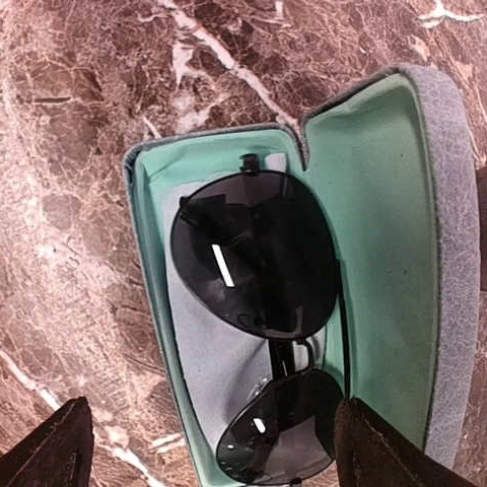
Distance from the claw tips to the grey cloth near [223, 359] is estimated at 43 mm.
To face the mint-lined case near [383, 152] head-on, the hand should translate 52 mm to the right and 71 mm up.
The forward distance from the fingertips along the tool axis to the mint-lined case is 37 mm.
